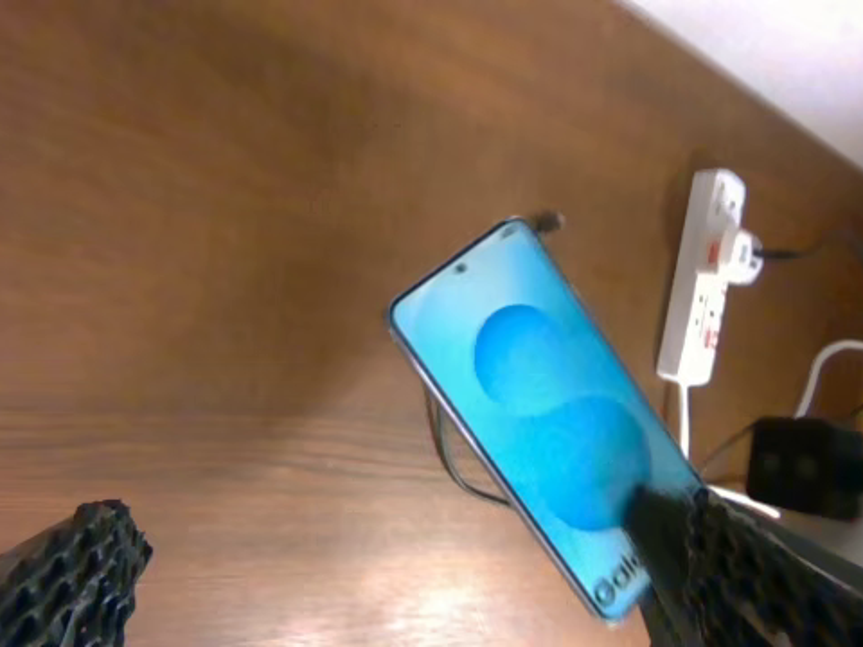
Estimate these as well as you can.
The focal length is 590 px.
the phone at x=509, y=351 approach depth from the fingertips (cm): 11.8
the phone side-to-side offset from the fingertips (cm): right: 3.3
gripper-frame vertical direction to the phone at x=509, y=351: down
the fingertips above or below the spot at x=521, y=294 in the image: below
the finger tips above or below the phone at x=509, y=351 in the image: below
